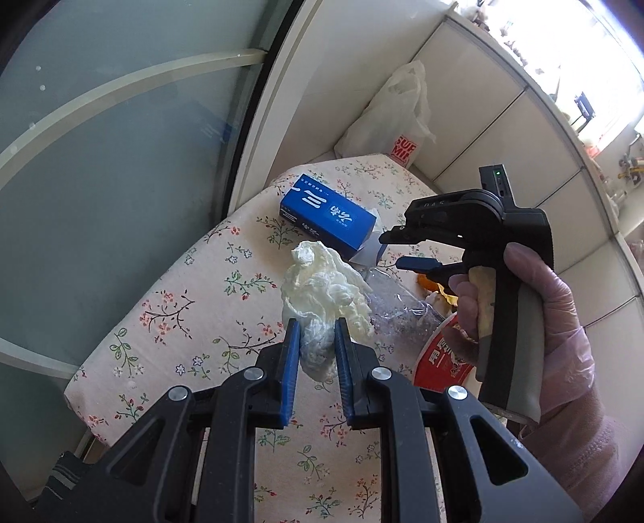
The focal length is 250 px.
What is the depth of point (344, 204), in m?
0.290
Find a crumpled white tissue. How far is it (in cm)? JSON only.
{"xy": [322, 286], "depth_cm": 14.1}
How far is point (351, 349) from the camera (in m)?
0.096
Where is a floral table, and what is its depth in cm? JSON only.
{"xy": [193, 306], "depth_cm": 21.4}
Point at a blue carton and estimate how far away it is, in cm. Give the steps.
Position in the image: (326, 217)
Endpoints: (289, 190), (365, 241)
Size in the image = sqrt((365 - 289)^2 + (241 - 190)^2) = 92 px
Real size: about 10.7 cm
Depth = focal length * real size / size in the image = 250 * 10.7 / 92 = 29.1 cm
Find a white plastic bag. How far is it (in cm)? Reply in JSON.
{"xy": [395, 125], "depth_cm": 72.8}
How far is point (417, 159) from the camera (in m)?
0.967
